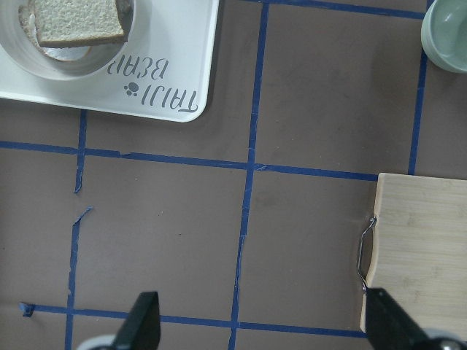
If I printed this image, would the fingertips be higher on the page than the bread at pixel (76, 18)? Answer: No.
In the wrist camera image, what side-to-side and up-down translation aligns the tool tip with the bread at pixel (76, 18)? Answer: 217 mm left and 227 mm up in the gripper's own frame.
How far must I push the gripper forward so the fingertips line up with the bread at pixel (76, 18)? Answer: About 300 mm along the axis.
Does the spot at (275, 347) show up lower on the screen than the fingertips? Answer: Yes.
